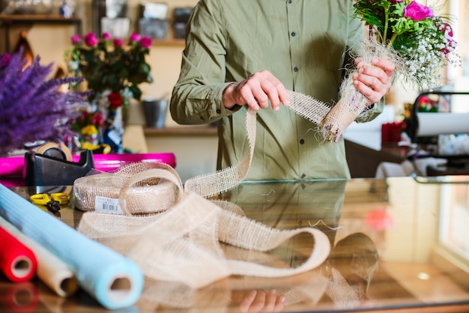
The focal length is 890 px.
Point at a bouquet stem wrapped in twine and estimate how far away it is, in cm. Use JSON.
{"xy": [352, 93], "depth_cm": 219.5}
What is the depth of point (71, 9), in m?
5.012
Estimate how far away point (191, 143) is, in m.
5.233
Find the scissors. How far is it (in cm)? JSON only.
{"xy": [51, 201], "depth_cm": 205.0}
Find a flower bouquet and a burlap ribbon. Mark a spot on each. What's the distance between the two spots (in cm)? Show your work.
Flower bouquet: pixel (110, 76), depth ≈ 361.2 cm
Burlap ribbon: pixel (188, 219), depth ≈ 178.0 cm
Difference across the image ≈ 60.9 cm
Depth difference = 361.2 - 178.0 = 183.2 cm
Distance = √(difference across the image² + depth difference²) = √(60.9² + 183.2²) = 193.1 cm
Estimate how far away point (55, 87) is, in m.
1.698
